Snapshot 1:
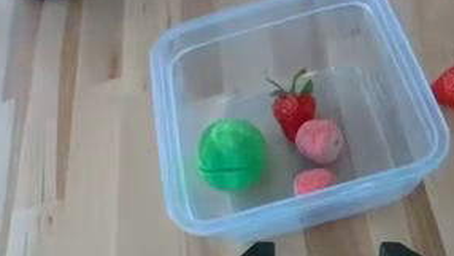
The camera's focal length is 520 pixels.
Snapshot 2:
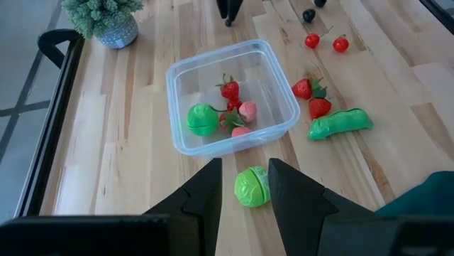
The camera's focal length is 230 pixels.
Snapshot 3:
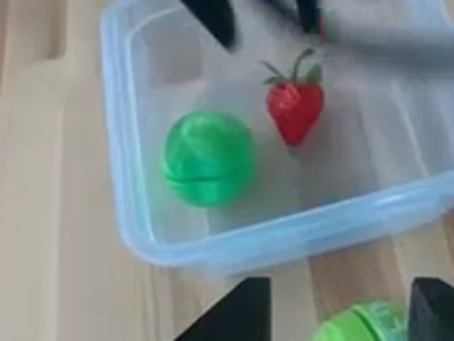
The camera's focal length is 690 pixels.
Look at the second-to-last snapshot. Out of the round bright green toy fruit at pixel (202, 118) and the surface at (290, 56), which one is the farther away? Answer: the surface at (290, 56)
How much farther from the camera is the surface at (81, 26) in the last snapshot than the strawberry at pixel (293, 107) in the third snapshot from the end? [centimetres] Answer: 12.8 cm
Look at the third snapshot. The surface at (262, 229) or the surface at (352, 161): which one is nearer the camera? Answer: the surface at (262, 229)
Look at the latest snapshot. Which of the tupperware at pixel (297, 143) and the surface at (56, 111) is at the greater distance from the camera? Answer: the surface at (56, 111)
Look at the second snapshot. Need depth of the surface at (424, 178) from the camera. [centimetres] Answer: 29.3 cm
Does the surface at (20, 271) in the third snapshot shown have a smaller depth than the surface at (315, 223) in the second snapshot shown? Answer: no
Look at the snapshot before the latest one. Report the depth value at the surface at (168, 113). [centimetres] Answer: 41.8 cm
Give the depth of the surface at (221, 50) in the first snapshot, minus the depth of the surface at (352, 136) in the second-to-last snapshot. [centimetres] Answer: 7.5 cm
